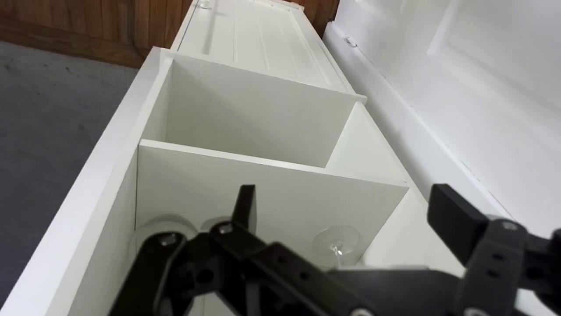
Between pixel (431, 242) and pixel (532, 264), the one lying at greater depth is pixel (431, 242).
The distance from the camera to pixel (397, 256) comes out to four hundred fifty millimetres.
Pixel (306, 83) and pixel (431, 242) sit about three hundred fifty-seven millimetres from each other.
The estimated distance from pixel (418, 57) to pixel (397, 256) is five hundred millimetres.
The distance from pixel (206, 213) to pixel (532, 264) is three hundred sixty-nine millimetres.
Looking at pixel (23, 206) and pixel (418, 57), what sits nearer the lens is pixel (418, 57).
